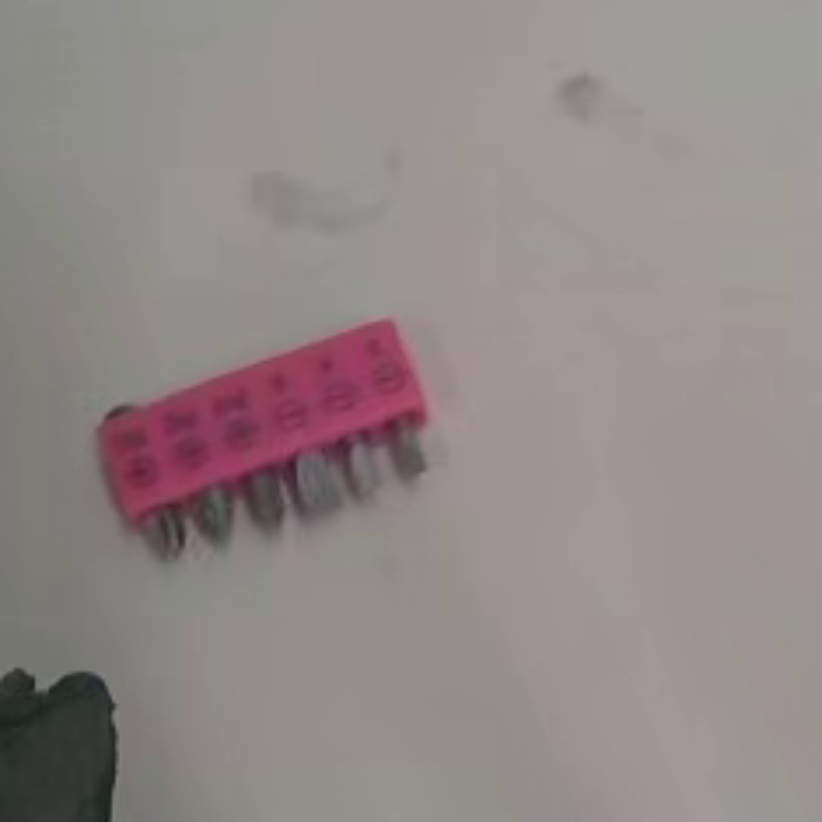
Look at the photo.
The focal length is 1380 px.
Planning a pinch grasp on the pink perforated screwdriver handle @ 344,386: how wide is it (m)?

0.015 metres

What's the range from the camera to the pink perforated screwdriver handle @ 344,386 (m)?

0.195 metres

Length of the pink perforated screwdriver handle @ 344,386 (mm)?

46 millimetres

